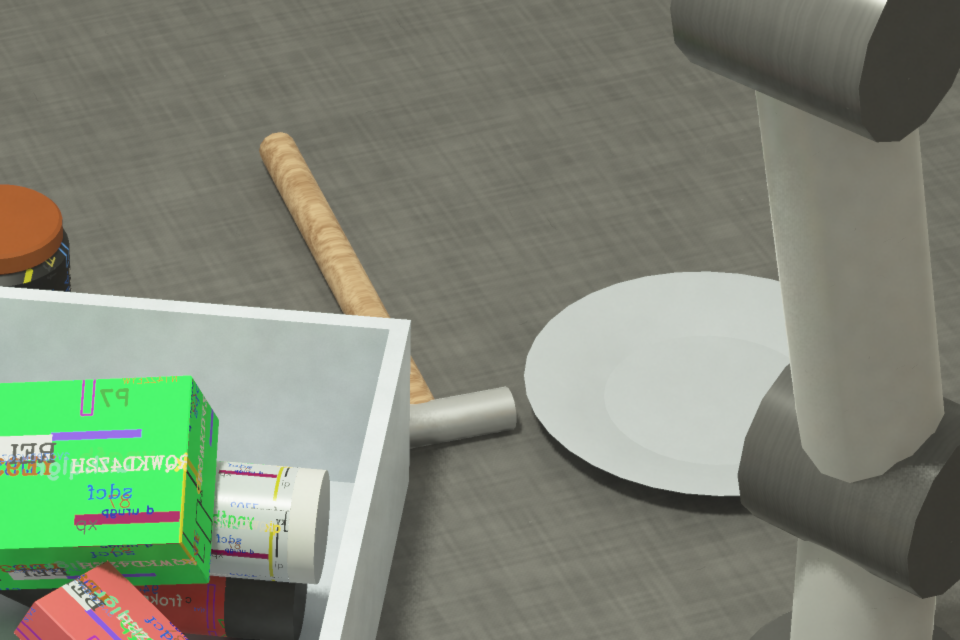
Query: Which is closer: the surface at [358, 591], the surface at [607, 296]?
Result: the surface at [358, 591]
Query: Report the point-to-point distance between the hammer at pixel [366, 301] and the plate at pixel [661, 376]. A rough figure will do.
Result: around 0.2 m
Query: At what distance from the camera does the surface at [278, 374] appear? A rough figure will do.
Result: around 2.6 m
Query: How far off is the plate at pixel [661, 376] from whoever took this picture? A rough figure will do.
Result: around 2.7 m
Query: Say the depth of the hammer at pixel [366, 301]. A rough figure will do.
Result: around 2.8 m
